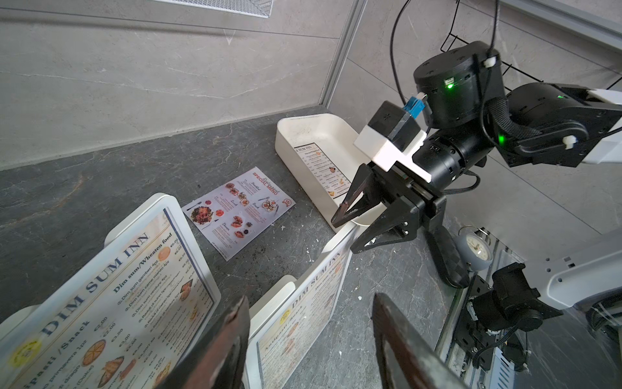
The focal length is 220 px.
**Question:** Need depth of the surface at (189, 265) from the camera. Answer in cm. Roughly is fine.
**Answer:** 26

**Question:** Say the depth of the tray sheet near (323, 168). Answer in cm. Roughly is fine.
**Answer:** 64

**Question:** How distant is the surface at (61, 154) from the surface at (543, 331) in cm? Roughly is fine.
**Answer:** 110

